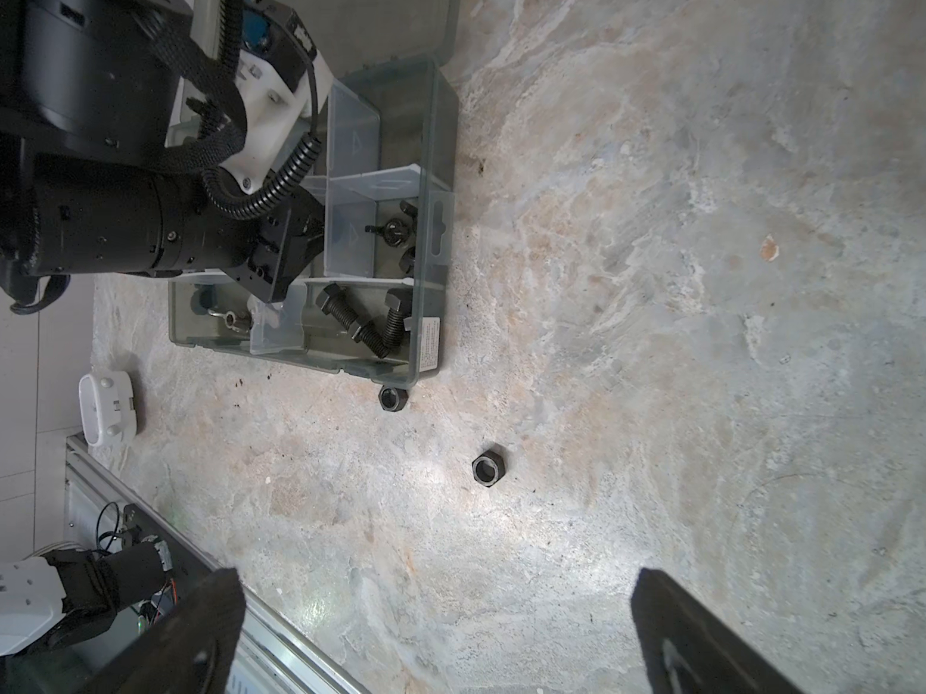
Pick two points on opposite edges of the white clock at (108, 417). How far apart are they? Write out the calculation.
Actual span ~ 9.0 cm
Edge pixels: (103, 371), (111, 445)
Apparent span = sqrt((111 - 103)**2 + (445 - 371)**2) = 74 px
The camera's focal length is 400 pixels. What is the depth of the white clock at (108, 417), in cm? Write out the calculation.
Distance = focal length * actual span / apparent span = 400 * 9.0 / 74 = 48.6 cm
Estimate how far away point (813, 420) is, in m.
0.204
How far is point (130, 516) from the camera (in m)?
0.556
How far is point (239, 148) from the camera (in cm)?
19.1
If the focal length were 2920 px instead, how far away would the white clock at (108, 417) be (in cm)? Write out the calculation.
Distance = focal length * actual span / apparent span = 2920 * 9.0 / 74 = 355.1 cm
